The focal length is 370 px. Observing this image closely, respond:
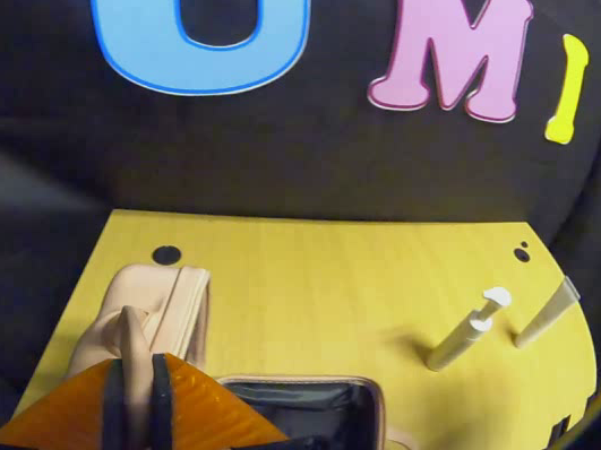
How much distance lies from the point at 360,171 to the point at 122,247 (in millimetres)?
486

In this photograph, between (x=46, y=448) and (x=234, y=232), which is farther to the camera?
(x=234, y=232)

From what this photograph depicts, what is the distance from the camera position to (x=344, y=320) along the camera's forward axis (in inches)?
24.26

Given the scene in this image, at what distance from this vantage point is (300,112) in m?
0.554

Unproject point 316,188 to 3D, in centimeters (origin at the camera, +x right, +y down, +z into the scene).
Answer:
(3.2, -7.8, 71.1)

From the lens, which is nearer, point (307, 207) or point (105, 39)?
point (105, 39)

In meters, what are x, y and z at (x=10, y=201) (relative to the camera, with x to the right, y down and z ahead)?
(-0.538, -0.043, 0.533)

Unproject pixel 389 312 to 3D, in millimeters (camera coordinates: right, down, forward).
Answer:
(177, 177, 647)

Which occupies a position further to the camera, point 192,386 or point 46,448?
point 192,386

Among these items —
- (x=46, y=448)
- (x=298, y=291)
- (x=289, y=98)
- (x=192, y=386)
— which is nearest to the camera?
(x=46, y=448)

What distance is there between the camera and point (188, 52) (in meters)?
0.415

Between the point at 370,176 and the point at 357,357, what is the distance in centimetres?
37.1

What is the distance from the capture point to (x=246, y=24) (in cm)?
41.1

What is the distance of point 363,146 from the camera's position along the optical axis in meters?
0.640

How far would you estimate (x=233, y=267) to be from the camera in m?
0.667

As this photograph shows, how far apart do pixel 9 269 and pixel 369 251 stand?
76.1cm

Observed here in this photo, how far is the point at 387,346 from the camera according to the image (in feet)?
1.922

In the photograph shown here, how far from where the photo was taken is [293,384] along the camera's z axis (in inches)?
16.83

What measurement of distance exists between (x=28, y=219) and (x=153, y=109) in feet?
1.280

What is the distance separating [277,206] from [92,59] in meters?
0.466

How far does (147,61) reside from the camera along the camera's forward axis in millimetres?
409

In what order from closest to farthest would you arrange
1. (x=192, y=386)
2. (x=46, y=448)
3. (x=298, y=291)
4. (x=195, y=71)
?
1. (x=46, y=448)
2. (x=192, y=386)
3. (x=195, y=71)
4. (x=298, y=291)

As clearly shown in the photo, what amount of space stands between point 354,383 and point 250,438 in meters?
0.414
